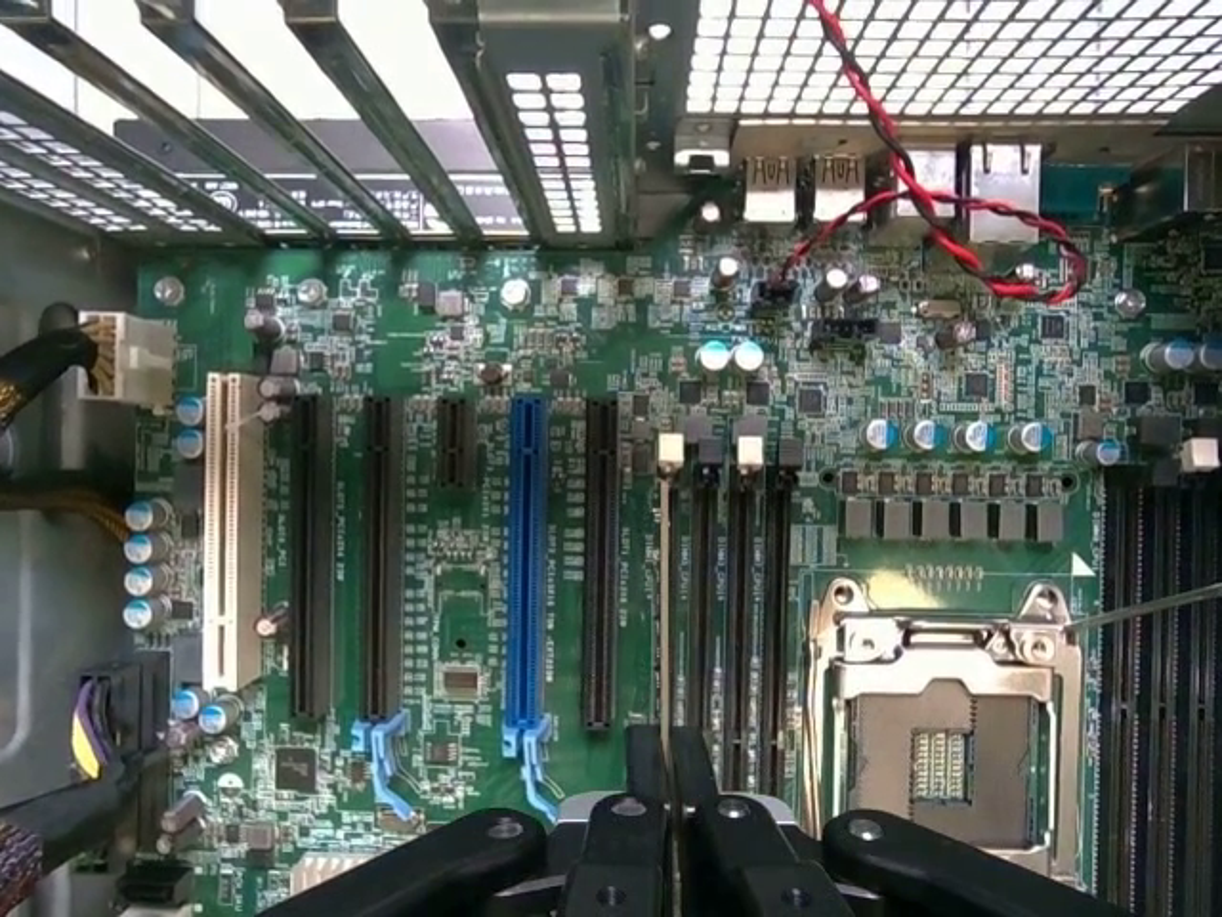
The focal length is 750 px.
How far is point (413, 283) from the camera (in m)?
0.215
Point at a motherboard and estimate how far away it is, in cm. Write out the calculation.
Position in the image: (485, 511)
Opposite edges: (131, 574), (1104, 544)
Size in the image = √((1104 - 131)² + (574 - 544)²) = 973 px
True size ≈ 27.3 cm
Depth = focal length × true size / size in the image = 750 × 27.3 / 973 = 21.0 cm
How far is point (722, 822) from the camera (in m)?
0.105
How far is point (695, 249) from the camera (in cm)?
21.3
